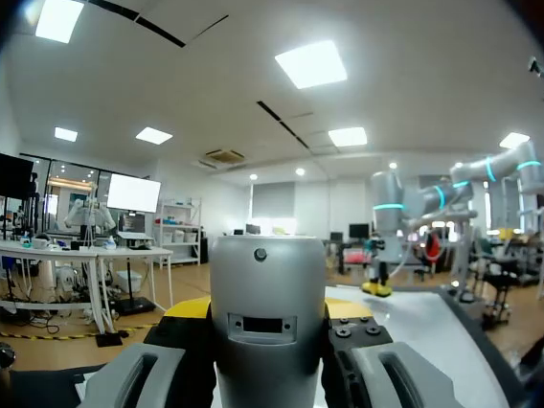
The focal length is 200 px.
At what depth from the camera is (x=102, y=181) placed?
4120 millimetres

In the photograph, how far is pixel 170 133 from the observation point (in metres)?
3.236

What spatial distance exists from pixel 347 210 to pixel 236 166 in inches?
123.79

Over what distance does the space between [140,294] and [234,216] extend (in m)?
4.281

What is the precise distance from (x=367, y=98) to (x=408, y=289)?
2.383 meters

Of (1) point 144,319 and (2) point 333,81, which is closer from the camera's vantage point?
(1) point 144,319

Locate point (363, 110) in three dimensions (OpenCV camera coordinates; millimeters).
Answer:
(1292, -1338, 2459)

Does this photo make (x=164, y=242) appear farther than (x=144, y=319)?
Yes

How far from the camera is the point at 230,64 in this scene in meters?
1.764

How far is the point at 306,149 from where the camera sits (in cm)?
402.7

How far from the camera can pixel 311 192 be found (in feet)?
18.450

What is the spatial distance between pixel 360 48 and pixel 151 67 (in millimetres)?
2190

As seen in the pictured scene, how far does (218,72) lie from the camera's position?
6.116ft

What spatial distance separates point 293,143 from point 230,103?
158.7cm

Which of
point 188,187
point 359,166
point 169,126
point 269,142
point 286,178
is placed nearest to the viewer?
point 169,126

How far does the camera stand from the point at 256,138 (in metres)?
3.586

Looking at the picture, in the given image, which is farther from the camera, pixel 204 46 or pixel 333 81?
pixel 333 81

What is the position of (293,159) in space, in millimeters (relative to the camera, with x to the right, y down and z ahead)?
(488, -1012, 4519)

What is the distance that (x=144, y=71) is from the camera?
1.611 meters

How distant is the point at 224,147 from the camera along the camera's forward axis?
3.966 meters

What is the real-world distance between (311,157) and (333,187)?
144.7 cm

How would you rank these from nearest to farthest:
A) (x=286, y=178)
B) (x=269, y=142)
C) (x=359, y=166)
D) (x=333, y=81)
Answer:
1. (x=333, y=81)
2. (x=269, y=142)
3. (x=359, y=166)
4. (x=286, y=178)

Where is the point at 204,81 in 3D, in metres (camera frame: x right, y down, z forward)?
(-0.798, -1.461, 2.006)
